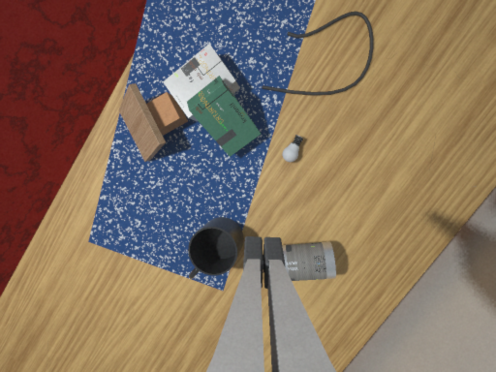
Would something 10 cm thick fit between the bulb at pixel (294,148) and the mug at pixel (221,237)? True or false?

true

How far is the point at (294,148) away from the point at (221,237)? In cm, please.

22 cm

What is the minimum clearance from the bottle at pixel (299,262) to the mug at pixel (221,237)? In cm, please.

3 cm

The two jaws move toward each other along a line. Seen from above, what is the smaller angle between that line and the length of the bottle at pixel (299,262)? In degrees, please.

8°

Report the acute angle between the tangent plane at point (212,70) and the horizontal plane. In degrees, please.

0°

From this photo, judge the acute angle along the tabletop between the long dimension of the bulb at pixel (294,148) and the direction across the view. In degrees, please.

63°

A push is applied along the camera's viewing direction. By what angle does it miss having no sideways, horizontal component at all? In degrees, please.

9°

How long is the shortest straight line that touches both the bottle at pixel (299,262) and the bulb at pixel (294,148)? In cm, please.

15 cm

